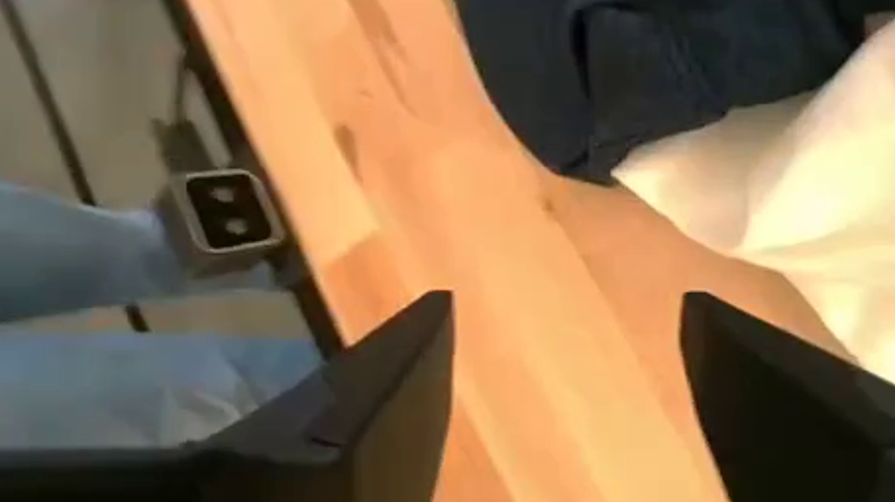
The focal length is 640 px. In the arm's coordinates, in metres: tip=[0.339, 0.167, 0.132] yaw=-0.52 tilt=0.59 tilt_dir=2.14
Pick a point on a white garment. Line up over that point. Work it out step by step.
White garment: at (842, 183)
Where the gripper would land: (727, 231)
Error right in the image ≈ 0.035 m
Error up in the image ≈ 0.018 m
Image right, in the arm's axes = (cos(yaw), sin(yaw)) = (cos(-0.52), sin(-0.52)) = (0.868, -0.497)
Image up, in the arm's axes = (-sin(yaw), cos(yaw)) = (0.497, 0.868)
Move = error right × image right + error up × image up = 0.035 × (0.868, -0.497) + 0.018 × (0.497, 0.868) = (0.039, -0.002) m
Goal = tip + move = (0.339, 0.167) + (0.039, -0.002) = (0.378, 0.165) m
Length of the move = √(0.039² + (-0.002)²) = 0.039 m
Lined up before moving (within 0.02 m)? 0.039 ≥ 0.02, so no
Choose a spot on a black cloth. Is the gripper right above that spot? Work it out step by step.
Black cloth: at (611, 40)
Where the gripper would land: (727, 231)
Error right in the image ≈ -0.036 m
Error up in the image ≈ 0.065 m
Image right, in the arm's axes = (cos(yaw), sin(yaw)) = (cos(-0.52), sin(-0.52)) = (0.868, -0.497)
Image up, in the arm's axes = (-sin(yaw), cos(yaw)) = (0.497, 0.868)
Move = error right × image right + error up × image up = -0.036 × (0.868, -0.497) + 0.065 × (0.497, 0.868) = (0.001, 0.074) m
Goal = tip + move = (0.339, 0.167) + (0.001, 0.074) = (0.340, 0.241) m
Length of the move = √(0.001² + 0.074²) = 0.074 m
Lined up (within 0.02 m)? 0.074 ≥ 0.02, so no
